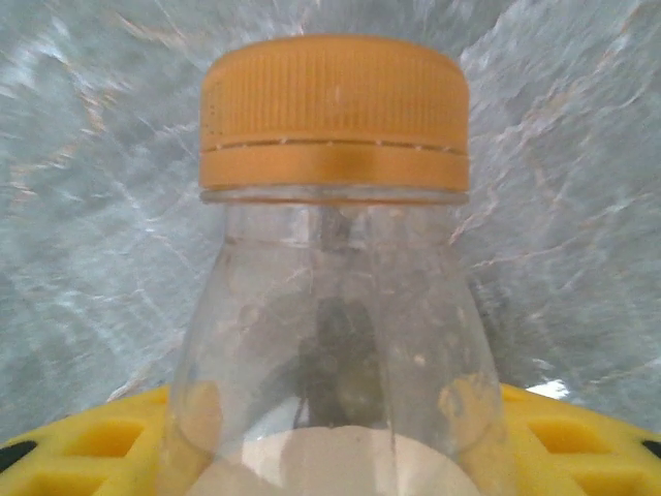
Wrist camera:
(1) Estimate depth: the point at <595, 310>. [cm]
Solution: 9.9 cm
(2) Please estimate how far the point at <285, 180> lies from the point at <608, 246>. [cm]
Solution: 8.3 cm
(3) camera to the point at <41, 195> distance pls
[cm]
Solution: 11.6 cm
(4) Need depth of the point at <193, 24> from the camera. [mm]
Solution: 105 mm
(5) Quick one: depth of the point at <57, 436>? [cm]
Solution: 6.5 cm
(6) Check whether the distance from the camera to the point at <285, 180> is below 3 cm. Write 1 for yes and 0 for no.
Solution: 0
